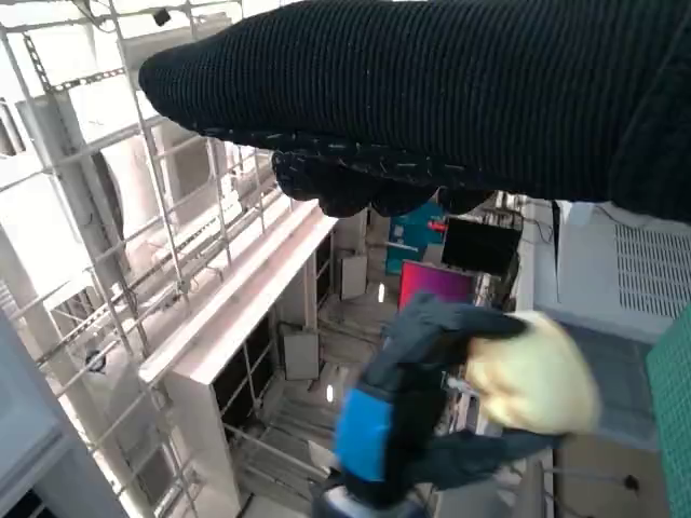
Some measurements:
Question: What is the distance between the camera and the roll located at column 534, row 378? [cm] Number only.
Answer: 19.3

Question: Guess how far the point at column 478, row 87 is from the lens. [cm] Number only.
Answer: 10.4

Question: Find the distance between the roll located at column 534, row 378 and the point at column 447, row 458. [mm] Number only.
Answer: 71

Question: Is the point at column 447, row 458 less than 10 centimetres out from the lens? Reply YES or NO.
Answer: NO

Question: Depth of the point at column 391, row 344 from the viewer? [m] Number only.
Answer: 0.223

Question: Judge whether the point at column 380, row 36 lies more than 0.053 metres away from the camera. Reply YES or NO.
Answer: YES

